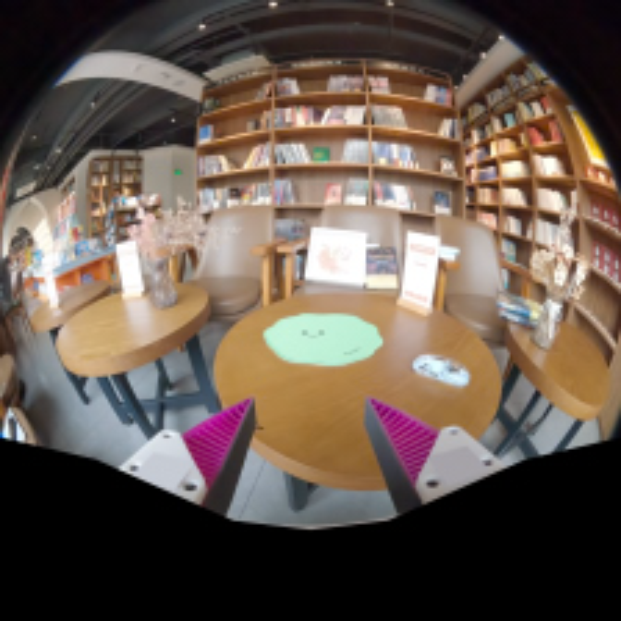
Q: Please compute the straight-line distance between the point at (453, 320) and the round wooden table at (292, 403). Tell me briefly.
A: About 0.508 m apart.
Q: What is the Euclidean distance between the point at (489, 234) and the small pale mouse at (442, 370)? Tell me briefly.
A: My estimate is 1.218 m.
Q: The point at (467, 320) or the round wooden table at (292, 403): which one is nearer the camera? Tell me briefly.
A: the round wooden table at (292, 403)
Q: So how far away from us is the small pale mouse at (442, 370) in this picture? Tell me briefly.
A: It's about 0.382 m away.
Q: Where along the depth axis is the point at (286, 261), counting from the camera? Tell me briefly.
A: Roughly 1.108 m from the viewpoint.
